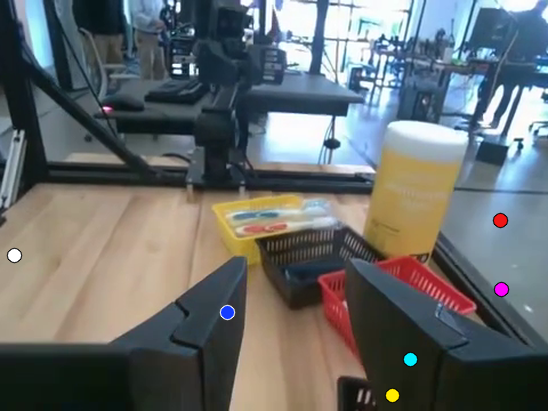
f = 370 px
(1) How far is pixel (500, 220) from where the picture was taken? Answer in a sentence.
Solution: It's roughly 258.2 cm from the lens.
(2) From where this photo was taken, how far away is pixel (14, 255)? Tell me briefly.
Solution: 52.0 cm or so.
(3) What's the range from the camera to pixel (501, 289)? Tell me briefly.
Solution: 189.3 cm, roughly.
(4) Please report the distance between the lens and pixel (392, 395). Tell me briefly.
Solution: 7.6 cm, roughly.
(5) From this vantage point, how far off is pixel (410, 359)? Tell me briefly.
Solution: About 6.8 cm from the camera.
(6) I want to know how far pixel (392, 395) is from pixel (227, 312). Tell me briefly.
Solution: Best guess: 3.8 cm.
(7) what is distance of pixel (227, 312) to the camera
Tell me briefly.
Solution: Depth: 7.7 cm.
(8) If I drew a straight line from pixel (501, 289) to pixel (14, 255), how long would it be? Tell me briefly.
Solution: Estimated: 209.2 cm.
